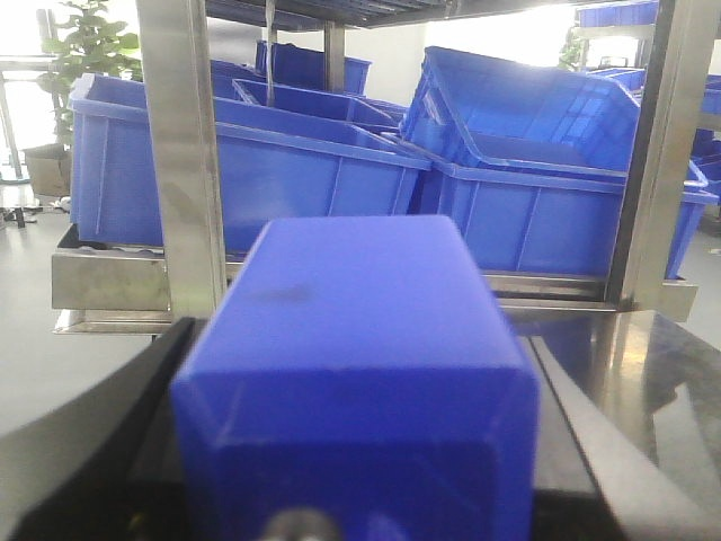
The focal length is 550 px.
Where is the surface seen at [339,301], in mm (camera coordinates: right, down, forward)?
(-1, 8, 83)

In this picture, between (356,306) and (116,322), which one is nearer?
(356,306)

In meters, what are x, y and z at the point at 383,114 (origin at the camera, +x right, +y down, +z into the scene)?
(0.080, -0.303, 1.271)

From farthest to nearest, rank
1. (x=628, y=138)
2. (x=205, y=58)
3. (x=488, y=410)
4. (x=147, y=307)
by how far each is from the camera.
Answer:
(x=628, y=138), (x=147, y=307), (x=205, y=58), (x=488, y=410)

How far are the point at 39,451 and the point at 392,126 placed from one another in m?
1.208

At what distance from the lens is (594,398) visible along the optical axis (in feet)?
1.985

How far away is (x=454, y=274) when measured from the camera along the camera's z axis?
90 mm

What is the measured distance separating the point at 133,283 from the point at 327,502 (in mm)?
645

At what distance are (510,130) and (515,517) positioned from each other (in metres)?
1.129

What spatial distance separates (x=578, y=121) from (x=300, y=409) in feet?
3.953

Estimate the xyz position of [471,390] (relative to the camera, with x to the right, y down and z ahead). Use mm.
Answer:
(14, 17, 65)

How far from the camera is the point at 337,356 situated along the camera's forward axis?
6.9cm

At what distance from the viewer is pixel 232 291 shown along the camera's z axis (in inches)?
3.52

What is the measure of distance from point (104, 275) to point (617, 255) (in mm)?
694

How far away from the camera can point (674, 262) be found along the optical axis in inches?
36.29

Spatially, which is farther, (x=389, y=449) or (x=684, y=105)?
(x=684, y=105)

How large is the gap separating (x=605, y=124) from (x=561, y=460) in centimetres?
116.3

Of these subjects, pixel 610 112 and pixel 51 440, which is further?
pixel 610 112

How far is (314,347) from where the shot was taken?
0.071 m

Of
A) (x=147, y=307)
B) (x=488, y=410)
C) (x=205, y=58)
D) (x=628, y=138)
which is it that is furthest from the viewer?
(x=628, y=138)

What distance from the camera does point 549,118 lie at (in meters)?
1.123

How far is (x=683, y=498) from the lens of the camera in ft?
0.225

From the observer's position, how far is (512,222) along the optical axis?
2.688 feet
